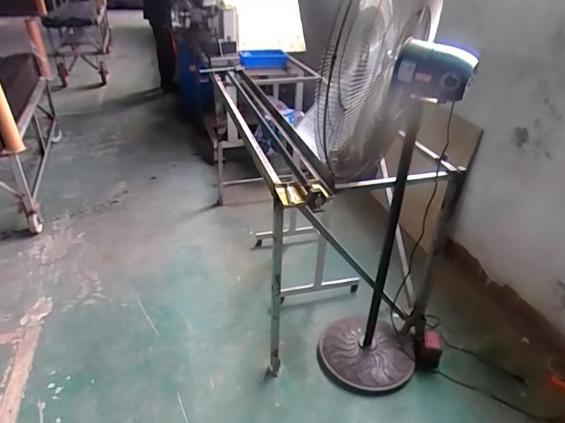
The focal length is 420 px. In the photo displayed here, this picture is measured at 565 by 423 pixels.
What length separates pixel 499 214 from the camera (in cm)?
207.4

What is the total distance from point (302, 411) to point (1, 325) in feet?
4.551

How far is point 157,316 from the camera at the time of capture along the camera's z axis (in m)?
2.029

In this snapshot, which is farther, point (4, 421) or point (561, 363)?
point (561, 363)

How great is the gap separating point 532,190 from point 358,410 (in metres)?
1.209

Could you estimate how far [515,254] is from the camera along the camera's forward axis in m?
2.003

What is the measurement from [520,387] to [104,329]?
1.790m

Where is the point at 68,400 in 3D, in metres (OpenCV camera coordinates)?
(-0.822, 0.725, 1.626)

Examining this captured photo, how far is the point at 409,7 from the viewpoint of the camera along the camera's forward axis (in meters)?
1.101

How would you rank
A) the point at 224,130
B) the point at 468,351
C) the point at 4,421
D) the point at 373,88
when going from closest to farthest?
the point at 373,88, the point at 4,421, the point at 468,351, the point at 224,130

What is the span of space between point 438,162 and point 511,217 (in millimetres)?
861

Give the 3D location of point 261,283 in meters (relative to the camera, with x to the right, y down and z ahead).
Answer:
(-0.108, 0.367, 2.173)

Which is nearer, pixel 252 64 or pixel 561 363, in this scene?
pixel 561 363

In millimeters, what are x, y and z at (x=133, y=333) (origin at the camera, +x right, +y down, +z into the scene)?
(-672, 551, 1913)

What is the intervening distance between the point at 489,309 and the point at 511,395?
0.471m

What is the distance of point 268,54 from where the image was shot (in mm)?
2563

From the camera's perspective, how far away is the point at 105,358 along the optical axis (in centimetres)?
179.2

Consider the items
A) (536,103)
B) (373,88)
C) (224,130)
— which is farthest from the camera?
(224,130)

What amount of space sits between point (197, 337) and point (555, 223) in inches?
64.53

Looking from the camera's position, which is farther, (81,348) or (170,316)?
(170,316)

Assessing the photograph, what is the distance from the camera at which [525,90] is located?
1.704 metres

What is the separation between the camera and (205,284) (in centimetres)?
220.7

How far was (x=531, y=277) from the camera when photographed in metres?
1.933
